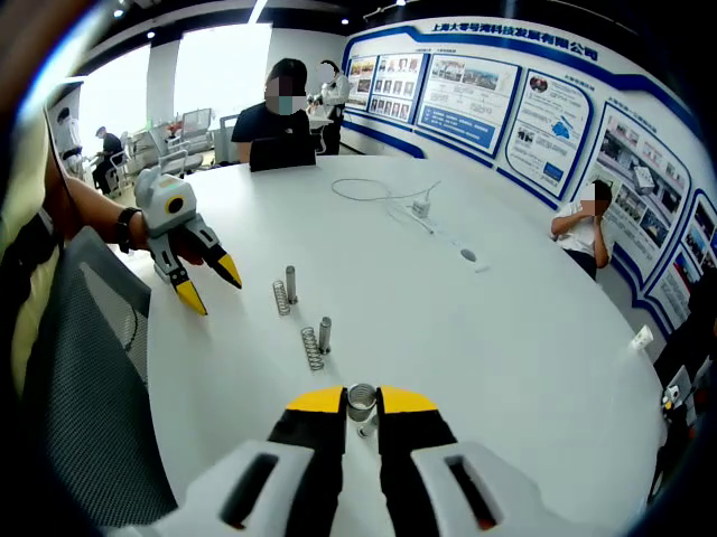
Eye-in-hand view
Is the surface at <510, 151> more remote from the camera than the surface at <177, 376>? yep
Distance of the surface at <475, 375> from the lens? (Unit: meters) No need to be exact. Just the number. 0.26
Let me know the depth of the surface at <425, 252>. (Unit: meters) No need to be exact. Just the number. 0.45
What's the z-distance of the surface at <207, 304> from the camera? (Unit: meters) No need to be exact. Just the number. 0.27
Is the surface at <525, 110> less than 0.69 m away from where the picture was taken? nope
